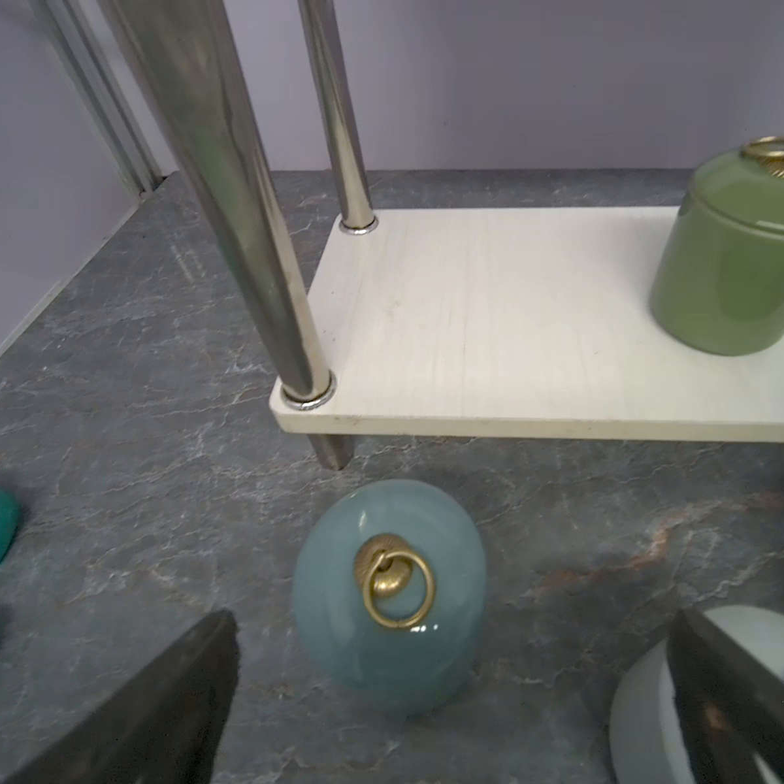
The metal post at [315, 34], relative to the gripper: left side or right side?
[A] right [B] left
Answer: B
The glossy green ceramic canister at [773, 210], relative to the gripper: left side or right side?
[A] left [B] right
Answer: B
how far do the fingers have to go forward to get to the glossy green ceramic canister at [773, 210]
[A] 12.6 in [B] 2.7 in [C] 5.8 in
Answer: C
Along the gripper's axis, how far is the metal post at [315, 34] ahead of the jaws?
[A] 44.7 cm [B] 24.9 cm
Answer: B
